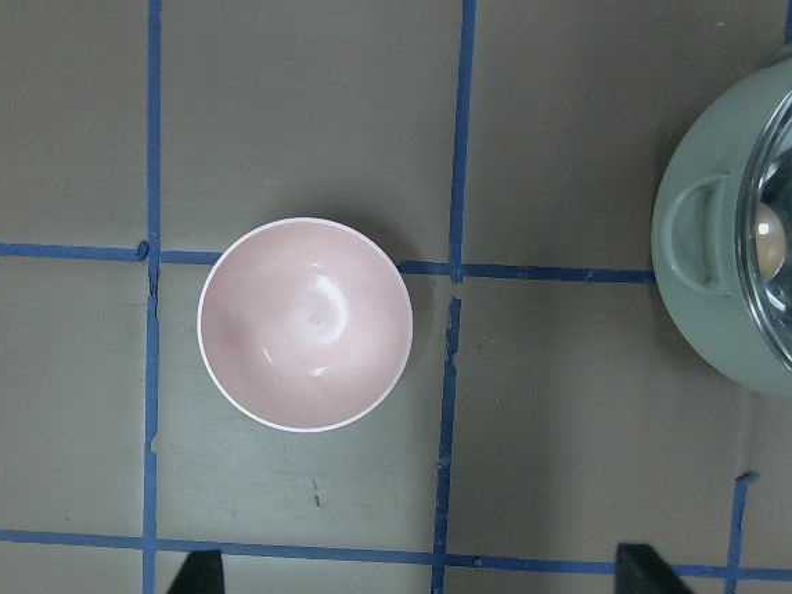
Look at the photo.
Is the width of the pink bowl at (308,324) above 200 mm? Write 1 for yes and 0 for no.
0
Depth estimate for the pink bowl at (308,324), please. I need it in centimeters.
About 51 cm.
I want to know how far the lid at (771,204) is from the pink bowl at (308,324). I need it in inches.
About 14 in.
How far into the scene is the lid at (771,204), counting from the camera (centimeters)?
About 45 cm.
